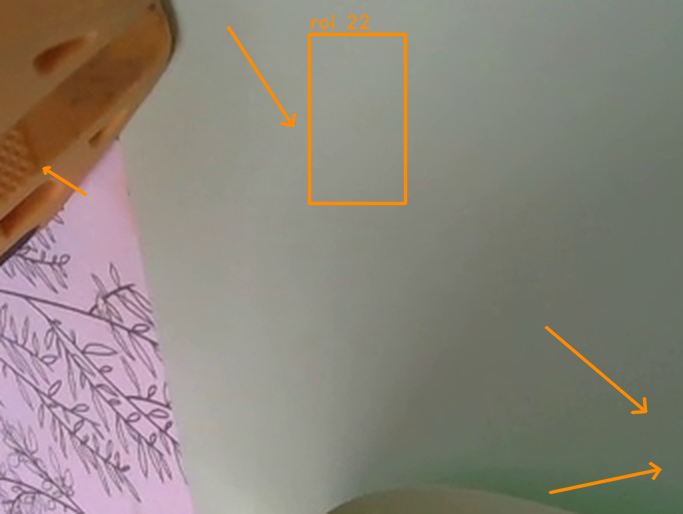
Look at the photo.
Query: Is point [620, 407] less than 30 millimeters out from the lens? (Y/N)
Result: N
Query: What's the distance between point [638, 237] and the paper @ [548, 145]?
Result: My estimate is 10 millimeters.
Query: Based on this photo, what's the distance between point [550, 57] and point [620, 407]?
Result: Roughly 29 millimeters.
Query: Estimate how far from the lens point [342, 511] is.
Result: It's roughly 91 millimeters from the lens.
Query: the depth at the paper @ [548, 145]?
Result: It's 65 millimeters away.
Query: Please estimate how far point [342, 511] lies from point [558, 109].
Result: Best guess: 52 millimeters.
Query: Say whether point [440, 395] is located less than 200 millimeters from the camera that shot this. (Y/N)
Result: Y
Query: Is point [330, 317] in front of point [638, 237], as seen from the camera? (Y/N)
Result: N
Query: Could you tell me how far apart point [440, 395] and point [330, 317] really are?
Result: Around 15 millimeters, point to point.
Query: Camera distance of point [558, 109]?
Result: 64 millimeters.
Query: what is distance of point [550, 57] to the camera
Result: Point [550, 57] sits about 63 millimeters away.
